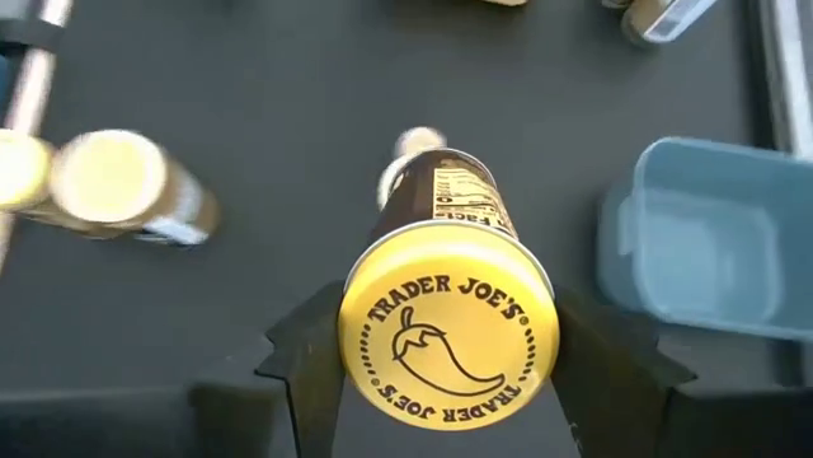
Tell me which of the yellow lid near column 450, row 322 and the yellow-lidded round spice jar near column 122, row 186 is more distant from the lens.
The yellow-lidded round spice jar is deeper.

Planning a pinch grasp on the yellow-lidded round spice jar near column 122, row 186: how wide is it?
56 mm

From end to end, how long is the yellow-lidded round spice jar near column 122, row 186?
I'd put the yellow-lidded round spice jar near column 122, row 186 at 115 mm.

